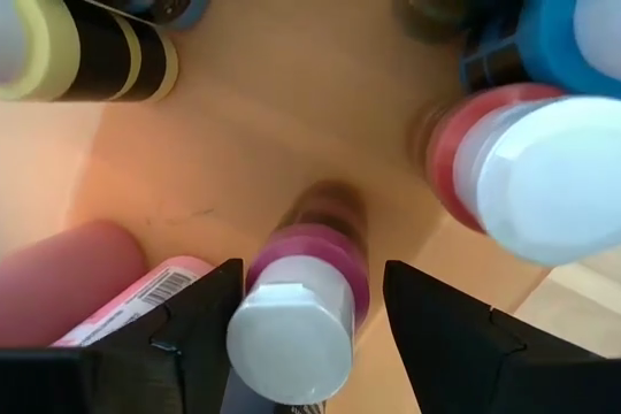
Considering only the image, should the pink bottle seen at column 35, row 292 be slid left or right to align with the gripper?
Right
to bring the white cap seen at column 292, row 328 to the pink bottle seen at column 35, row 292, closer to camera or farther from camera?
Farther
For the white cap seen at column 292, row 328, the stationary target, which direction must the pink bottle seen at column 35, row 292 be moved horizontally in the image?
Right
